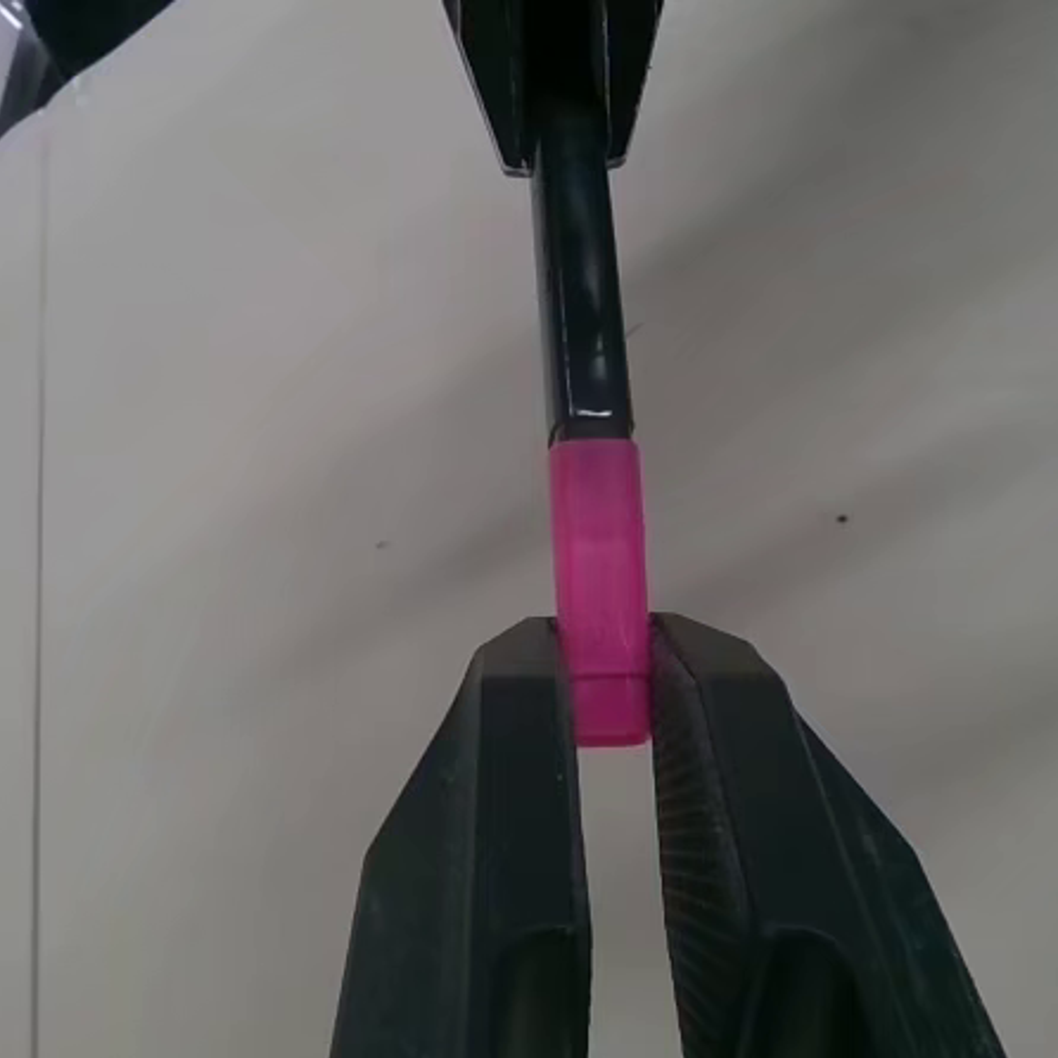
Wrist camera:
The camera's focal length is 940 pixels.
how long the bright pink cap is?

Approx. 33 mm

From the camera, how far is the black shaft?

Approx. 109 mm

